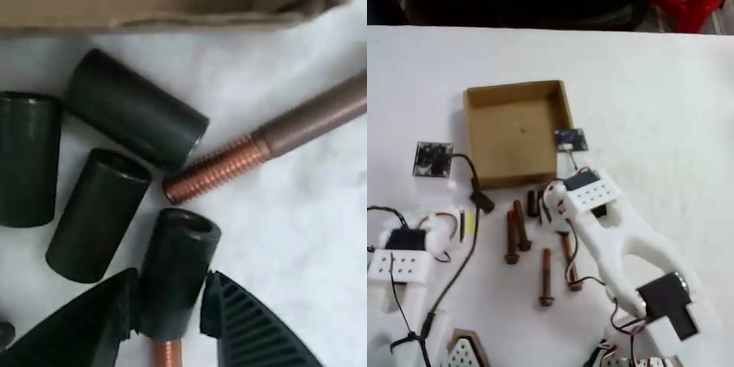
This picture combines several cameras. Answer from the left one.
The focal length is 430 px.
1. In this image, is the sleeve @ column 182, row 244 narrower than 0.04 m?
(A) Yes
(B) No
A
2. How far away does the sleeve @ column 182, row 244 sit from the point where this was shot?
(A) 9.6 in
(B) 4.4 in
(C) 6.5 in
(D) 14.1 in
B
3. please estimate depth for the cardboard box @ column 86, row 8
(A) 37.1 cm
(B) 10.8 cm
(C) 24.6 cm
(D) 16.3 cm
B
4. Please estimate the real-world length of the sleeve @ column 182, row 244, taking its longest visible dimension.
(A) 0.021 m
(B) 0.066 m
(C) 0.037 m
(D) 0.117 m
C
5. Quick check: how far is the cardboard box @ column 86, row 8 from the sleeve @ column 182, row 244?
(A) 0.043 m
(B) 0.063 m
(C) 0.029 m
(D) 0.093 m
B
